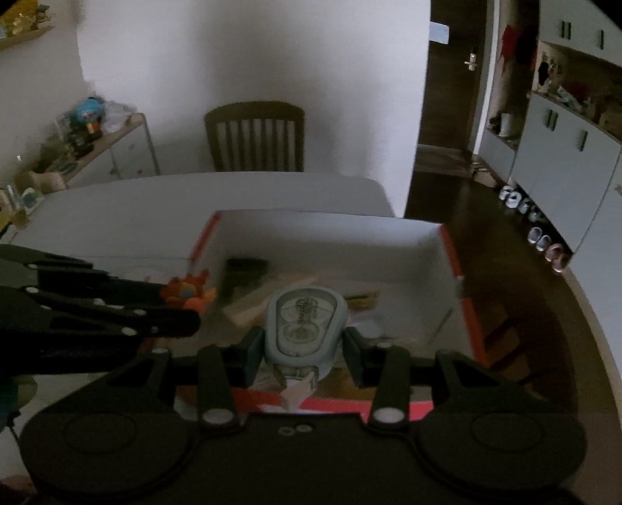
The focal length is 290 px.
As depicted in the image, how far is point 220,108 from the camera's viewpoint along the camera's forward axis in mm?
1083

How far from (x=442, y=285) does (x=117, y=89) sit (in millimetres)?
1562

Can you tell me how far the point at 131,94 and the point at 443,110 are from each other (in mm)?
2681

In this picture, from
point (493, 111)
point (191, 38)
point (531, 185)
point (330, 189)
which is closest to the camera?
point (330, 189)

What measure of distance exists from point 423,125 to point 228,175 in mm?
2582

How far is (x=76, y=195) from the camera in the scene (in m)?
0.649

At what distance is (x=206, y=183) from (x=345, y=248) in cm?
41.5

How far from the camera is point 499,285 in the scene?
426mm

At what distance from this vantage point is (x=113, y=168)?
3.165ft

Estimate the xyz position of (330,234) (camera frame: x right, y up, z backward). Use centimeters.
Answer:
(3.1, 3.9, -34.9)

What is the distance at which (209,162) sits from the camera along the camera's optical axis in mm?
1321

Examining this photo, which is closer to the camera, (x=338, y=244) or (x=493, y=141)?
(x=338, y=244)

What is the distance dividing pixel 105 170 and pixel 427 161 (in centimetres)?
249.2

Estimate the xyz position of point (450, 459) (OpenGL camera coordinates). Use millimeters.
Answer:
(26, -34, -38)

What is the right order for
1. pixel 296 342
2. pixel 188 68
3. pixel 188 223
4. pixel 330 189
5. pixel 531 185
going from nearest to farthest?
pixel 296 342
pixel 188 223
pixel 330 189
pixel 188 68
pixel 531 185

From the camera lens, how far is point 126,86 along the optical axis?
1.001 meters

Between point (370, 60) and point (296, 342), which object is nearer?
point (296, 342)

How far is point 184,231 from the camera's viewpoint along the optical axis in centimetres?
49.4

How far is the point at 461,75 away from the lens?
6.729ft

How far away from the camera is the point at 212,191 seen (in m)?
0.588

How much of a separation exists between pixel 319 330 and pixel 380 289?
256mm

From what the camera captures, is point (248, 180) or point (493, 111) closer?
point (248, 180)

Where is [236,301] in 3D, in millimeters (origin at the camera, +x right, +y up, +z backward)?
(-80, -41, -334)
